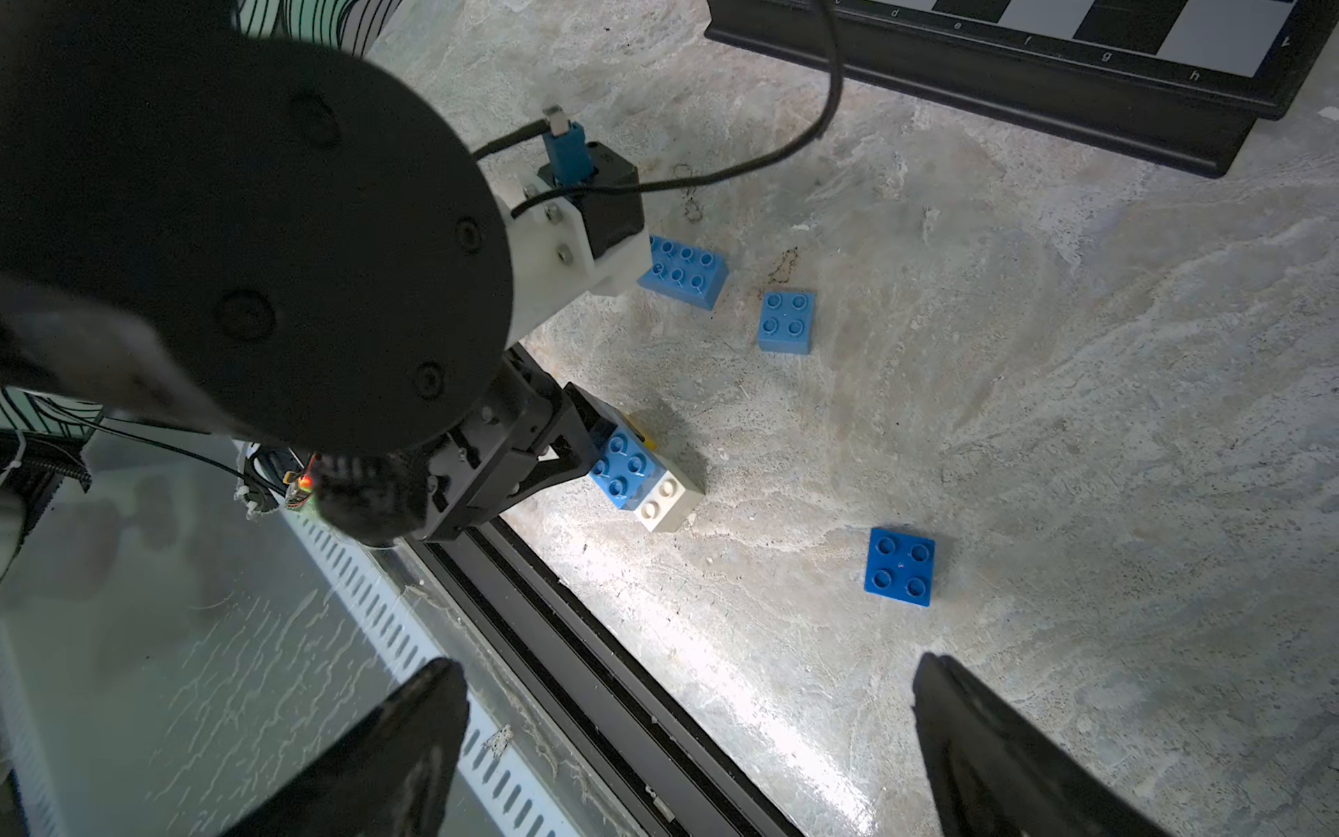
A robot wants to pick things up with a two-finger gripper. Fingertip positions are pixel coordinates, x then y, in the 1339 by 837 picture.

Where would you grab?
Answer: [[746, 323], [829, 329]]

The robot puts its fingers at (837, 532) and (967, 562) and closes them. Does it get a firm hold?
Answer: Yes

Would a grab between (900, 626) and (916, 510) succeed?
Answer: Yes

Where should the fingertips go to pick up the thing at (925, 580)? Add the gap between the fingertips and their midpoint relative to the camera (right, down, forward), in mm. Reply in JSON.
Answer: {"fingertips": [[847, 551], [951, 578]], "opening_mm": 53, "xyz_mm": [119, 77, 259]}

